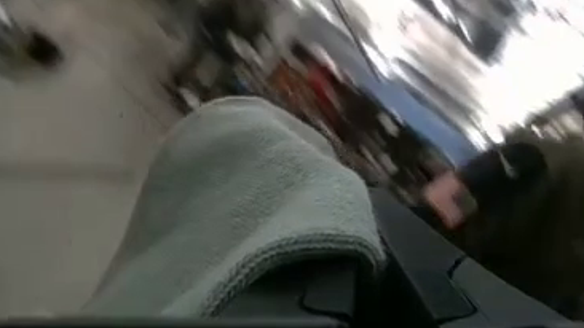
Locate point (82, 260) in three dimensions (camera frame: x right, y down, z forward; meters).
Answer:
(-1.016, 0.465, 2.560)

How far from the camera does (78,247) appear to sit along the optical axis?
2.626m

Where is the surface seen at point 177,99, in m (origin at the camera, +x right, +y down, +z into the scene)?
(-1.075, -0.615, 4.884)

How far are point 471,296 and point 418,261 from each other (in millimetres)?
11

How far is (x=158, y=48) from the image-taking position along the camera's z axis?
4908 millimetres

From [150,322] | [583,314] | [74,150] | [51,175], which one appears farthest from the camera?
[74,150]

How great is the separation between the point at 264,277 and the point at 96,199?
330.6 cm

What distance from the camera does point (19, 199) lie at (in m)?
2.614

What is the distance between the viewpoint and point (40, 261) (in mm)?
2336

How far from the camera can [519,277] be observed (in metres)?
0.716

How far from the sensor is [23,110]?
3.431 m

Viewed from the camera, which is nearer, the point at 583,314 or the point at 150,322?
the point at 150,322

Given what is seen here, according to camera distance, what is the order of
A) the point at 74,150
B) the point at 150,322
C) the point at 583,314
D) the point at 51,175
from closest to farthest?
the point at 150,322, the point at 583,314, the point at 51,175, the point at 74,150

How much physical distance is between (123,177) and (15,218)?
48.41 inches

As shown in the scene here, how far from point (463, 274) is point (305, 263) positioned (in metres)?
0.021

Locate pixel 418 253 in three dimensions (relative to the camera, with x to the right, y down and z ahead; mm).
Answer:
(18, 13, 75)

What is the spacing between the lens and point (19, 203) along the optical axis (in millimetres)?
2589

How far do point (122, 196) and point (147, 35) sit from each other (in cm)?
208.8

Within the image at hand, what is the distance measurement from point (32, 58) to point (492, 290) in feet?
15.270

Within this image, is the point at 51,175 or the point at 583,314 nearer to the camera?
the point at 583,314

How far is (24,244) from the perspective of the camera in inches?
92.92

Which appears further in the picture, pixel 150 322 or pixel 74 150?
pixel 74 150

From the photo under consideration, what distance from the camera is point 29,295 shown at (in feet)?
6.973
